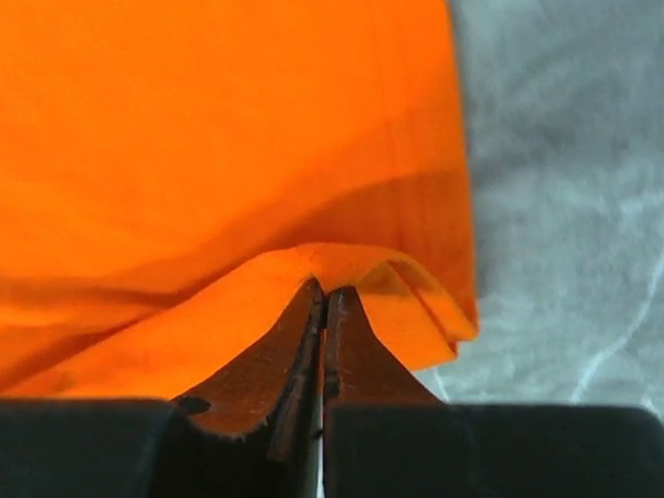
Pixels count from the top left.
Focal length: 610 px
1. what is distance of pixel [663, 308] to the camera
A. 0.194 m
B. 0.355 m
A
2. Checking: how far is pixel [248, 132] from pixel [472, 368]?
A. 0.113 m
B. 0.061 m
A
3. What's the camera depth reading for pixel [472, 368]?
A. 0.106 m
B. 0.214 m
B
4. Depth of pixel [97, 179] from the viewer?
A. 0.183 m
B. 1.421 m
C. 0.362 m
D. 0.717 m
A
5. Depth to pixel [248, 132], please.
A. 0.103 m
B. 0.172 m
B
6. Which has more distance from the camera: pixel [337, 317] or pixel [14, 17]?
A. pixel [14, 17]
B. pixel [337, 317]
A
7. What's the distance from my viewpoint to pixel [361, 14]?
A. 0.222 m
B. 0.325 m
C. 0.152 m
C
